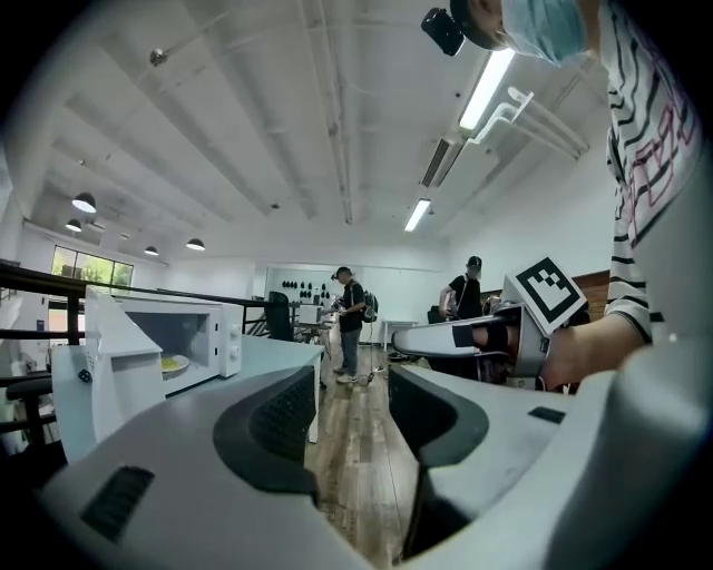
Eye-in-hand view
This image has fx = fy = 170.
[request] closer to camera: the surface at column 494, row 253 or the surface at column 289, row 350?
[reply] The surface at column 289, row 350
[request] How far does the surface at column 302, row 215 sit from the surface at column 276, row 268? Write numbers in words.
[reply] Two hundred eighteen centimetres
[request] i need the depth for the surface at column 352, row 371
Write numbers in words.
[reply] Two hundred eighteen centimetres
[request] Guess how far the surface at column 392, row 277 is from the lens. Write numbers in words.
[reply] Four hundred seventy-six centimetres
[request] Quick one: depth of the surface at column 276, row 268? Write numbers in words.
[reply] Five hundred seventy-two centimetres
